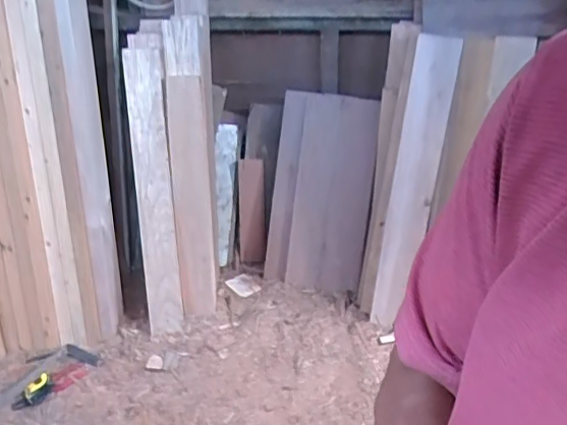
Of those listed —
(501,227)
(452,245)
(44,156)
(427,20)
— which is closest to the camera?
(501,227)

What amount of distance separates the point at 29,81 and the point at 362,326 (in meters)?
1.042

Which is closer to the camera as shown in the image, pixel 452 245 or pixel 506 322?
pixel 506 322

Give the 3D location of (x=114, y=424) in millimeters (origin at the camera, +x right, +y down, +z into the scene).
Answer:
(-416, 523, 1410)

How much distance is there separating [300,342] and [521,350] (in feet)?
4.388

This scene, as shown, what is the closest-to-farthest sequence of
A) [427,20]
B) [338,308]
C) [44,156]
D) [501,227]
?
[501,227] → [44,156] → [427,20] → [338,308]

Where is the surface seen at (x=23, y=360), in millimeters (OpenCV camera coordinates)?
(-691, 394, 1525)

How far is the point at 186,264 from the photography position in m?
1.618

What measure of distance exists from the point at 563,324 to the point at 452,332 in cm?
11.5

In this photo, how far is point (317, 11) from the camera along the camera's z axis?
71.56 inches

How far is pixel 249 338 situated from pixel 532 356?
54.08 inches

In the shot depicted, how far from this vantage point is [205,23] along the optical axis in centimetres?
184.9

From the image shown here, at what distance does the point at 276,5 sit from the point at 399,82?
63.7 cm

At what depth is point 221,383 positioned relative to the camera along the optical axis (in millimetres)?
1479

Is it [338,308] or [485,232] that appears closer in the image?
[485,232]

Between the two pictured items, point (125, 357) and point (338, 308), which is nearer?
point (125, 357)

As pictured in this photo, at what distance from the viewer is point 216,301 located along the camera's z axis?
1655 mm

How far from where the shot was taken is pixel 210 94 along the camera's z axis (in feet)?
5.941

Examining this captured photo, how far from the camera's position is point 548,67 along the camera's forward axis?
256 millimetres

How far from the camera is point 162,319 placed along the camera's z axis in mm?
1580

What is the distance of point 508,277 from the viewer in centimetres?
27.2

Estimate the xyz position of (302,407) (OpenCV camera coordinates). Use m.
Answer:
(0.048, 0.484, 1.421)

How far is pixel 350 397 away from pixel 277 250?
549 mm
